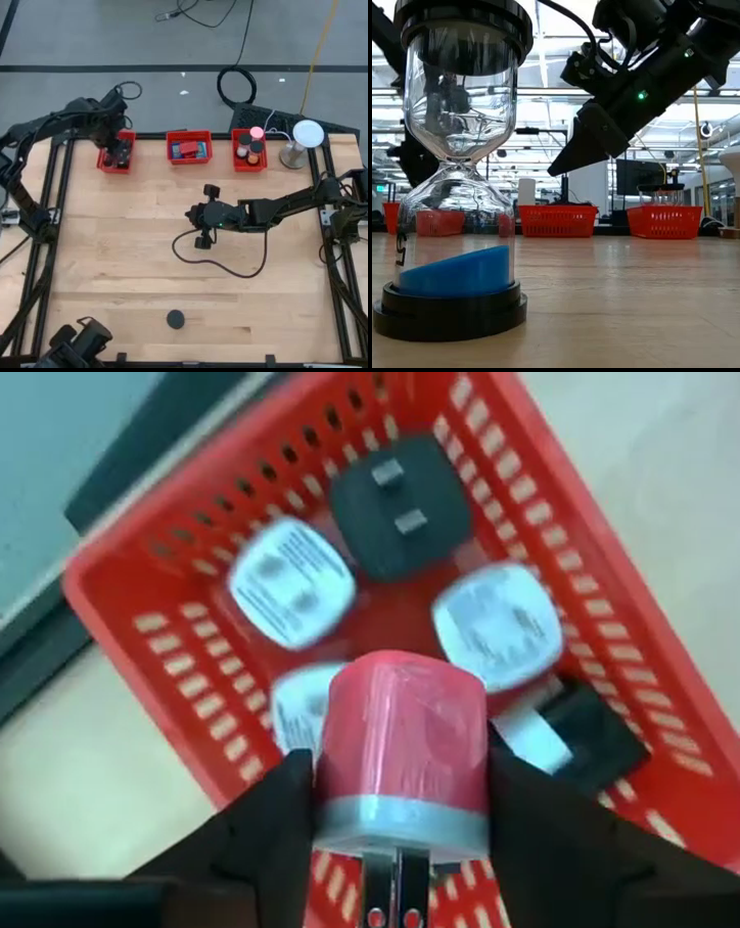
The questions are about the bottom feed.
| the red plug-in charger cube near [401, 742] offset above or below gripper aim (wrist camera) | Up by 1.5 centimetres |
